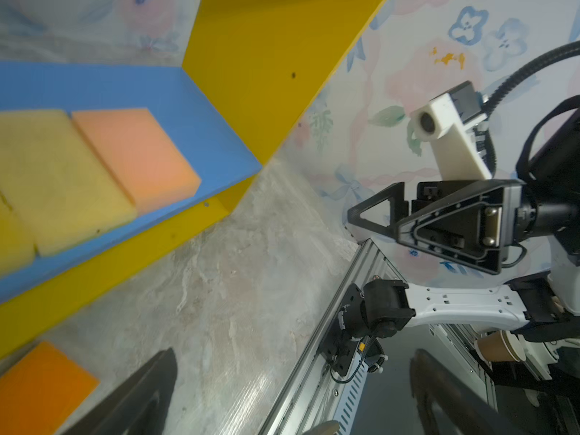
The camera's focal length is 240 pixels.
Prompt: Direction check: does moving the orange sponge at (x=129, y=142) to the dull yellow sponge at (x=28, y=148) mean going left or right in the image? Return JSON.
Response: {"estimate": "left"}

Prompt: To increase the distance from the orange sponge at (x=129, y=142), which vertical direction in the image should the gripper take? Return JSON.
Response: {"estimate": "down"}

